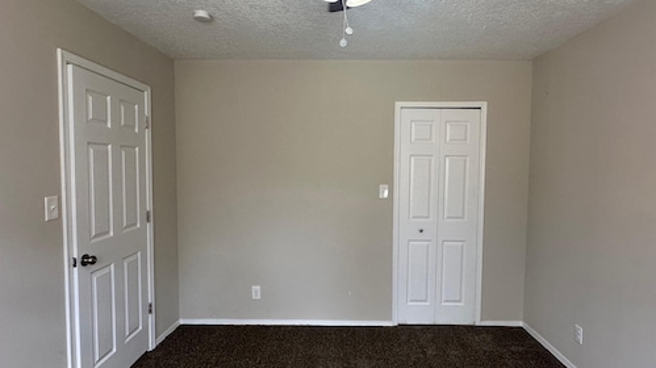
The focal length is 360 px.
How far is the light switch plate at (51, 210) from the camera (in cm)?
182.7
